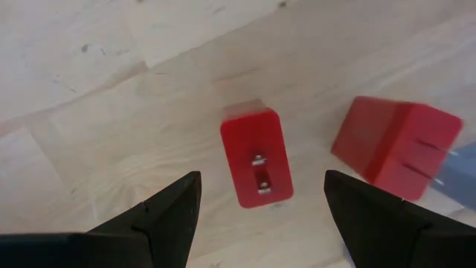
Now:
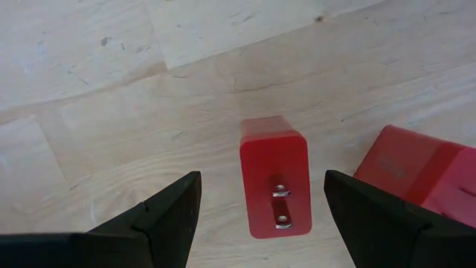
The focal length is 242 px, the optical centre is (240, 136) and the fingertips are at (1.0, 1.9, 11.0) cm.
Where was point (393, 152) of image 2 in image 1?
[362, 119]
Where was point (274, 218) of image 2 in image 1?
[257, 186]
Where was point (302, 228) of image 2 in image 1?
[284, 192]
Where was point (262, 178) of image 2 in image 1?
[243, 151]
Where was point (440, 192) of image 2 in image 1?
[400, 147]
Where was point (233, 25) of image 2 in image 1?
[205, 19]
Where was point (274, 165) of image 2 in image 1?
[252, 140]
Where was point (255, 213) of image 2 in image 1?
[240, 183]
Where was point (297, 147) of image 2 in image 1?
[270, 122]
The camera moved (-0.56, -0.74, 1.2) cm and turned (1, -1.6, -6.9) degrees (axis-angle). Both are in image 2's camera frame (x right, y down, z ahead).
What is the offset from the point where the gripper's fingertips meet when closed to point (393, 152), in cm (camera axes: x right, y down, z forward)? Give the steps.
In image 1: (362, 119)
Lens distortion: small
With the camera's turn undone = (362, 119) rotated by (-1, 1.6, 6.9) degrees = (371, 138)
Disparity in x = 371 - 393 = -22 px
Pixels from centre = 371 - 240 = 131 px
Depth = (focal length * move right - pixels from centre * move ahead) / disparity = (242 * (-0.56) - 131 * 1.2) / (-22) = (-135.52 - 157.2) / (-22) = -292.72 / (-22) = 13.3 cm
Right of the camera: about 8.6 cm
Down from the camera: about 0.9 cm
Offset = (right, down, depth) - fingertips = (8.6, 0.9, 13.3) - (1.0, 1.9, 11.0) = (7.6, -1.0, 2.3) cm
Would closing now pinch that exact spot? no
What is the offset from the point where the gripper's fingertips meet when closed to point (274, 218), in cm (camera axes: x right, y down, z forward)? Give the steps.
In image 1: (257, 186)
Lens distortion: small
With the camera's turn undone = (257, 186) rotated by (-1, 1.6, 6.9) degrees = (257, 193)
Disparity in y = 193 - 218 = -25 px
Pixels from centre = 193 - 136 = 57 px
Depth = (focal length * move down - pixels from centre * move ahead) / disparity = (242 * (-0.74) - 57 * 1.2) / (-25) = (-179.08 - 68.4) / (-25) = -247.48 / (-25) = 9.9 cm
Right of the camera = (x - centre x) * depth / focal length = (274 - 240) * 9.9 / 242 = 1.4 cm
Down from the camera = (y - centre y) * depth / focal length = (218 - 136) * 9.9 / 242 = 3.4 cm
Offset = (right, down, depth) - fingertips = (1.4, 3.4, 9.9) - (1.0, 1.9, 11.0) = (0.4, 1.5, -1.1) cm
Would closing now pinch that exact spot? maybe
